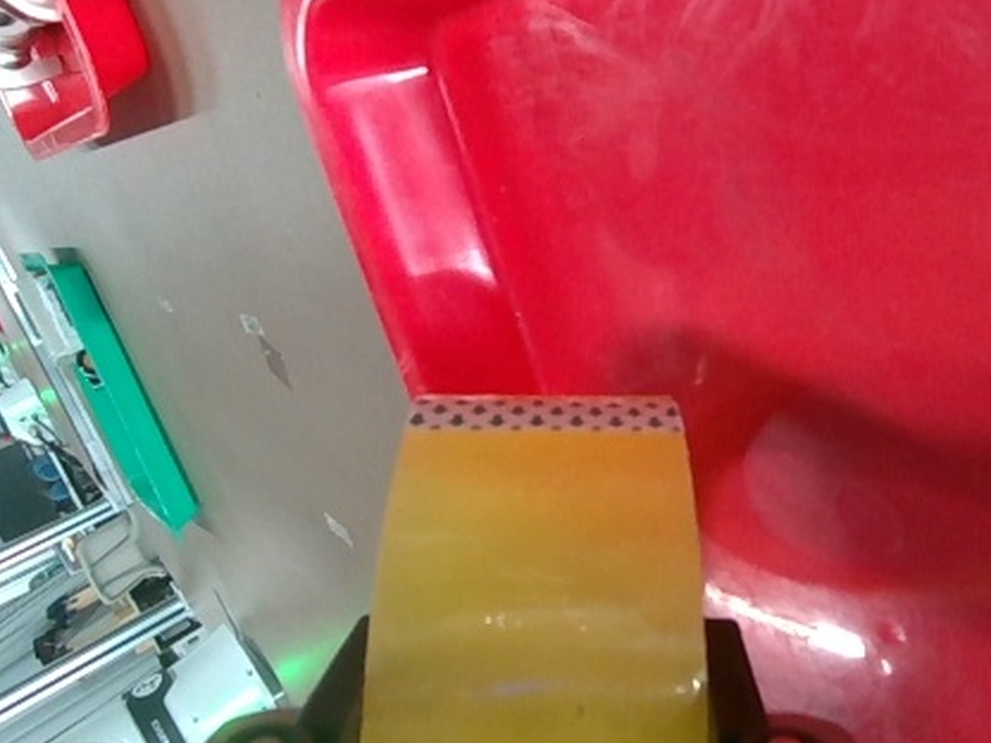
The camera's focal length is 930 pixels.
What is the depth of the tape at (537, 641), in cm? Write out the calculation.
Actual size ≈ 4.8 cm
Opposite edges: (368, 650), (703, 650)
Size in the image = 703 - 368 = 335 px
Distance from the camera = focal length * actual size / size in the image = 930 * 4.8 / 335 = 13.3 cm
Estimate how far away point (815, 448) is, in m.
0.19
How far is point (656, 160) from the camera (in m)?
0.19
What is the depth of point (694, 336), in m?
0.20
